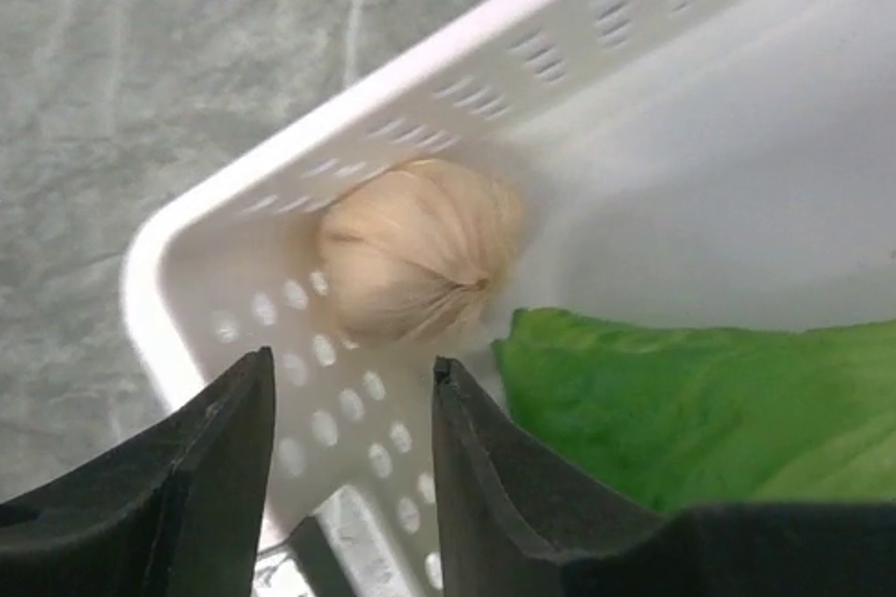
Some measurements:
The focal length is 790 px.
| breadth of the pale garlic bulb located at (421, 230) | 4.5 cm |
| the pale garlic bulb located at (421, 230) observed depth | 17.0 cm |
